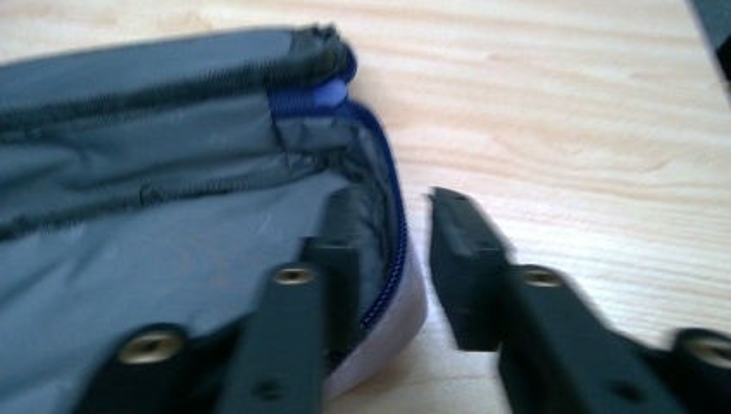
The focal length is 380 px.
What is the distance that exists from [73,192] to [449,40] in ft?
0.699

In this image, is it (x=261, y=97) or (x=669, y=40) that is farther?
(x=669, y=40)

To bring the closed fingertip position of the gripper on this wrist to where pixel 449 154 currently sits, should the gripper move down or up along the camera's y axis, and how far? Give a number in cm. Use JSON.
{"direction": "up", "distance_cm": 3.1}

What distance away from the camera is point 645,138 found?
17.7 centimetres

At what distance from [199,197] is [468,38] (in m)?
0.174

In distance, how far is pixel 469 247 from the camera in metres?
0.076

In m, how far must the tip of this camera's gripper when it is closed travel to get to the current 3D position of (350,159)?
0.068

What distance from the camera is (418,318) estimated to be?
0.123m

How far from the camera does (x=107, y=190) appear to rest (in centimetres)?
17.4

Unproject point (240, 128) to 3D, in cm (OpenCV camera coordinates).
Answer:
(-5.8, -3.7, 17.5)

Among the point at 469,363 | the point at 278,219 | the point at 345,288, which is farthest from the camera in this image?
the point at 278,219

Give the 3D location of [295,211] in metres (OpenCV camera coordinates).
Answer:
(-0.030, 0.002, 0.162)

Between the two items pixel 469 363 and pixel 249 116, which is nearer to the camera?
pixel 469 363

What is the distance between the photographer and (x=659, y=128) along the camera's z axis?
180 millimetres

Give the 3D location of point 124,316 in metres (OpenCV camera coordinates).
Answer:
(-0.084, 0.039, 0.131)

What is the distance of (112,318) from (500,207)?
154mm

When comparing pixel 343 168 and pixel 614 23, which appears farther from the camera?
pixel 614 23

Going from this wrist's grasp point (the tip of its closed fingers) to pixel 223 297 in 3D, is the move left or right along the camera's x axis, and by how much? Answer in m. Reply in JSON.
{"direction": "left", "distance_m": 0.059}

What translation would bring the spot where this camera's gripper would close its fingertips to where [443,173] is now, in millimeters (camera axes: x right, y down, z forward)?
(27, -22, 58)

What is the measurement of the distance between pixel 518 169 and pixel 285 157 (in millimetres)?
107

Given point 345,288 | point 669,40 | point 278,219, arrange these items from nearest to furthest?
point 345,288
point 278,219
point 669,40

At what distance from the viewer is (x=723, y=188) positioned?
0.527 ft

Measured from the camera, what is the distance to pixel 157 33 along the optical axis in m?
0.235

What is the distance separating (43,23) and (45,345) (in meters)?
0.233

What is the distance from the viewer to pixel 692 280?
0.140 m

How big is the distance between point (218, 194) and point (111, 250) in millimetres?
49

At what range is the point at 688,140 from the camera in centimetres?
17.5
